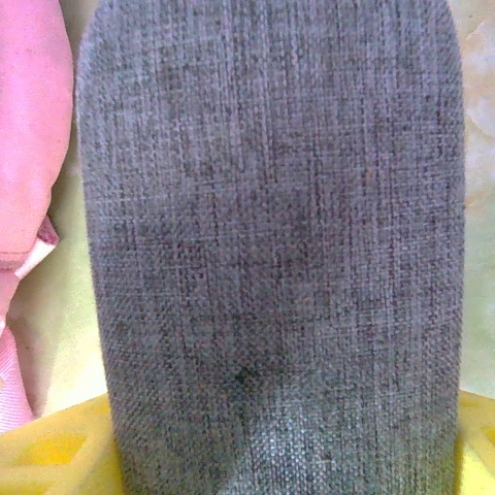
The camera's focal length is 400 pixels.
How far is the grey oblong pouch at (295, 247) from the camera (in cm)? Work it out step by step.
Actual span ≈ 5.6 cm
Edges: (90, 247), (463, 247)
Apparent span = 463 − 90 = 373 px
Depth = focal length × actual span / apparent span = 400 × 5.6 / 373 = 6.0 cm
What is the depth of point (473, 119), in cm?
11.0
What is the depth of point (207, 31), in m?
0.06
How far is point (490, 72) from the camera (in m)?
0.11
